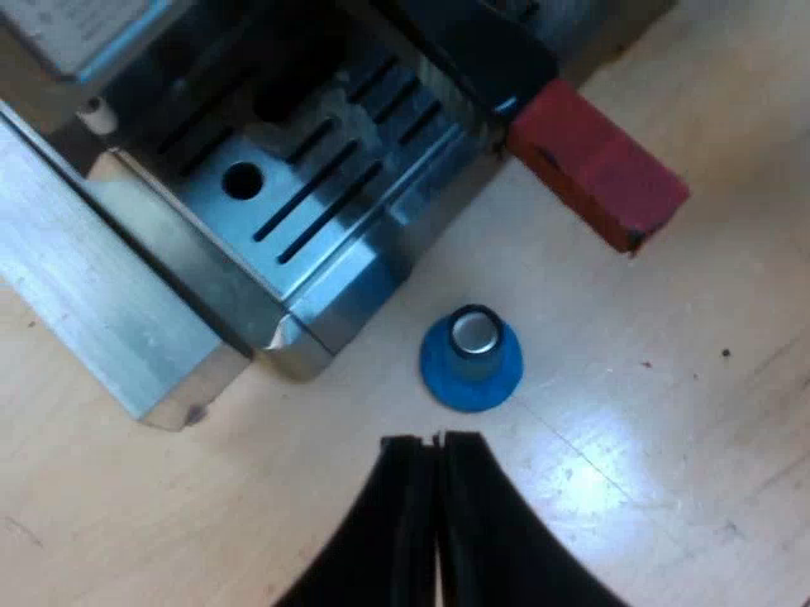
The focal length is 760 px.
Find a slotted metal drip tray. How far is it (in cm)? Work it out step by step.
Pixel: (287, 189)
Edges: (244, 76), (373, 224)
Apparent size = √((373 - 244)² + (224 - 76)²) = 196 px
Actual size ≈ 9.7 cm
Depth = focal length × actual size / apparent size = 760 × 9.7 / 196 = 37.6 cm
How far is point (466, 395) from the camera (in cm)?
36.8
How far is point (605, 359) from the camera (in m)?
0.384
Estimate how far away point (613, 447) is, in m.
0.374
